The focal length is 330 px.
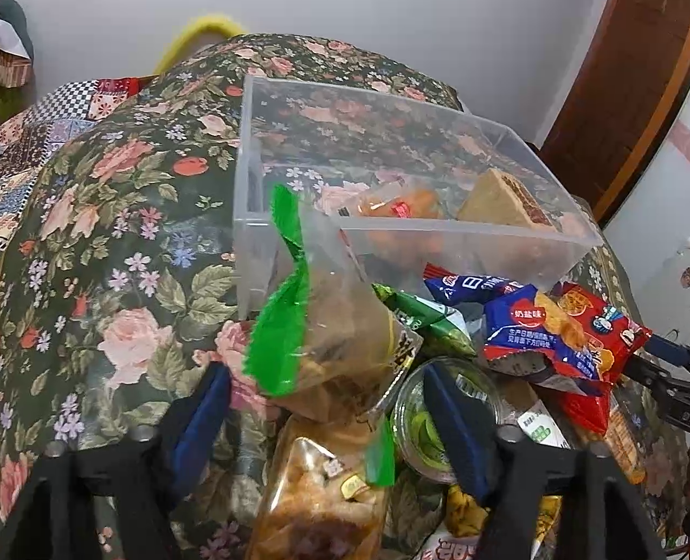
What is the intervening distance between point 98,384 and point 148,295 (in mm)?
62

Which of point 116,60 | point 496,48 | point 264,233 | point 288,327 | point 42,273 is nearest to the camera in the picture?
point 288,327

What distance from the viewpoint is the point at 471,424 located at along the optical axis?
0.08 meters

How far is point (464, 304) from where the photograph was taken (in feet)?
0.52

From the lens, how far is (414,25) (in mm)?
1225

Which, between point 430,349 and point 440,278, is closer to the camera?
point 430,349

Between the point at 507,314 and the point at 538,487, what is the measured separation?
0.09 metres

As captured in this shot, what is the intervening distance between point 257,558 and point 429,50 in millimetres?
1841

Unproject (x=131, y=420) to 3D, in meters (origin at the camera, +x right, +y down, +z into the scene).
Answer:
(-0.099, 0.066, 0.123)

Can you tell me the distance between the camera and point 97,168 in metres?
0.22

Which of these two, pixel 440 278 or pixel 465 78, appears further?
pixel 465 78

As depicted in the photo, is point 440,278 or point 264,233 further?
point 440,278

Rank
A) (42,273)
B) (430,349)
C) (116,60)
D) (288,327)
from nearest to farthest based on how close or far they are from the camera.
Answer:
(288,327), (430,349), (42,273), (116,60)

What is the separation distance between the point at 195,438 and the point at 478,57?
78.39 inches

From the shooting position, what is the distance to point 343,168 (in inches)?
11.01

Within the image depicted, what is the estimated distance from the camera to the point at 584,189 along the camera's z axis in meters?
1.61

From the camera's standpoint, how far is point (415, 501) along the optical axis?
0.13 meters

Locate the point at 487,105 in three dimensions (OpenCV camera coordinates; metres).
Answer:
(0.878, -1.057, 1.704)

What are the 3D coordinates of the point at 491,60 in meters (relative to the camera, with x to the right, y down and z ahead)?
(0.837, -1.223, 1.442)

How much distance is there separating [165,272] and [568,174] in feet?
7.51

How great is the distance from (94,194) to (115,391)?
171 millimetres

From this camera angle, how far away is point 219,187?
0.23 meters

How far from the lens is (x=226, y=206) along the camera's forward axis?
22.2 centimetres
